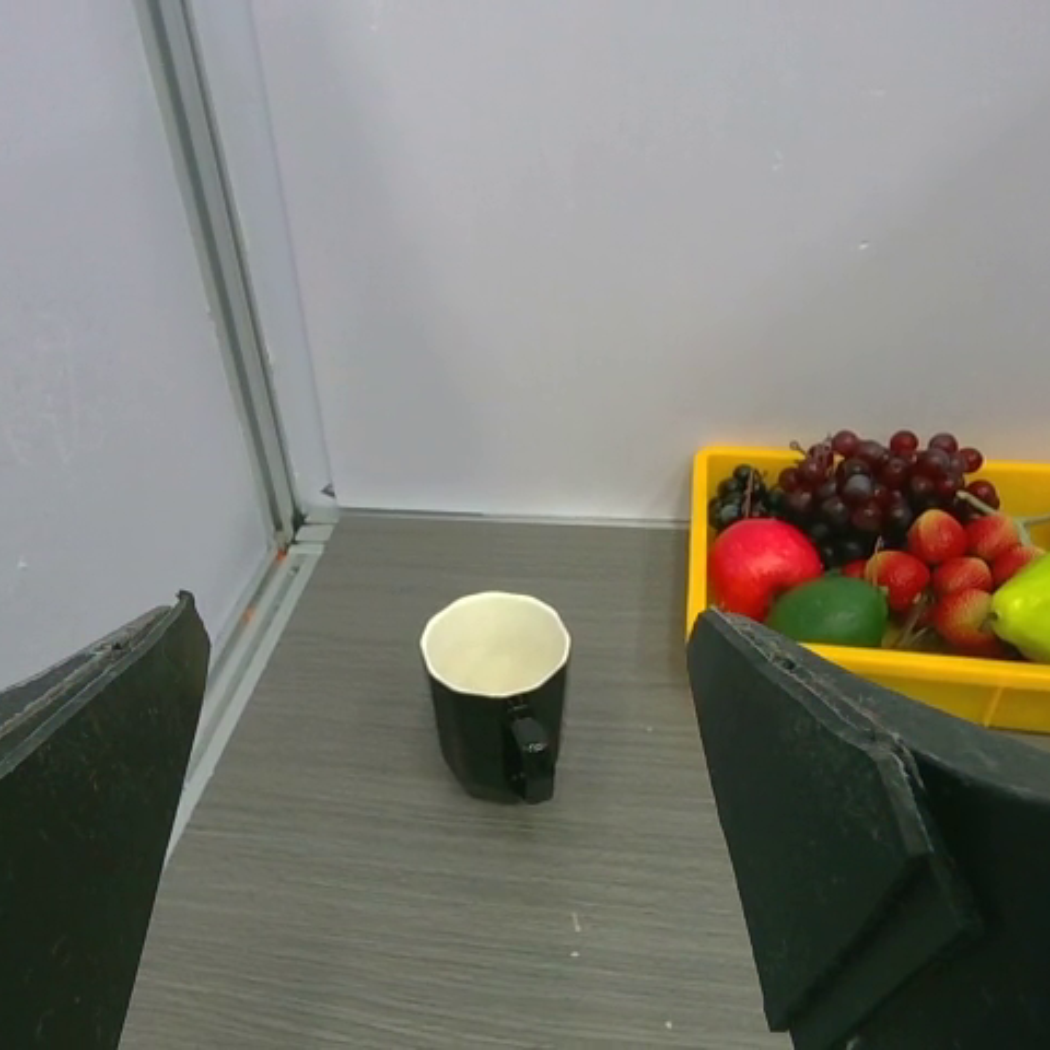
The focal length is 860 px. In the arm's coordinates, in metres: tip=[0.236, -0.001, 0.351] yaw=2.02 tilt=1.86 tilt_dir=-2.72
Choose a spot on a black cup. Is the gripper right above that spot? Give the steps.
Black cup: pixel (497, 646)
Where the gripper would land: below the picture
Gap right in the picture: about 0.005 m
Gap up in the picture: about 0.275 m
Picture right, in the arm's axes = (cos(yaw), sin(yaw)) = (cos(2.02), sin(2.02)) = (-0.434, 0.901)
Picture up, in the arm's axes = (-sin(yaw), cos(yaw)) = (-0.901, -0.434)
Move = gap right * picture right + gap up * picture up = 0.005 * (-0.434, 0.901) + 0.275 * (-0.901, -0.434) = (-0.250, -0.115) m
Target = tip + move = (0.236, -0.001) + (-0.250, -0.115) = (-0.014, -0.116) m
Length of the move = sqrt((-0.250)^2 + (-0.115)^2) = 0.275 m
Lined up (within 0.02 m)? 0.275 >= 0.02, so no
